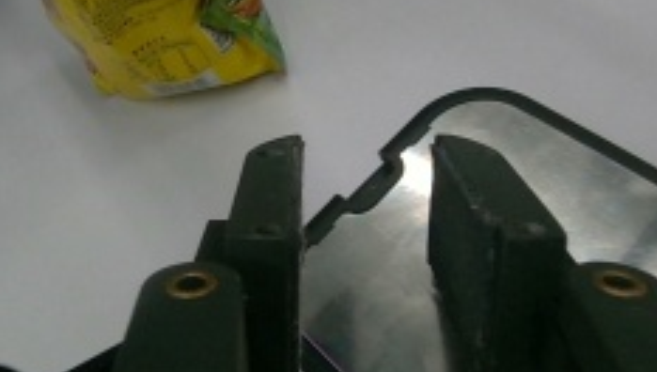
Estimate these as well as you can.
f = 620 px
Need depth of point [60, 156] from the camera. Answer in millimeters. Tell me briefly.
The distance from the camera to point [60, 156] is 281 millimeters.

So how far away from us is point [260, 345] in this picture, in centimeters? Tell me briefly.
From the lens, point [260, 345] is about 8.1 centimeters away.

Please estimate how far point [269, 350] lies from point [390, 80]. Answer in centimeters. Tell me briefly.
distance from point [269, 350] to point [390, 80] is roughly 19.0 centimeters

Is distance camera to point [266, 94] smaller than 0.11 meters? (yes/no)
No.

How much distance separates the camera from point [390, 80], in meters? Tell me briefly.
The estimated depth of point [390, 80] from the camera is 0.256 meters.

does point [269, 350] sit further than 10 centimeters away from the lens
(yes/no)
No.

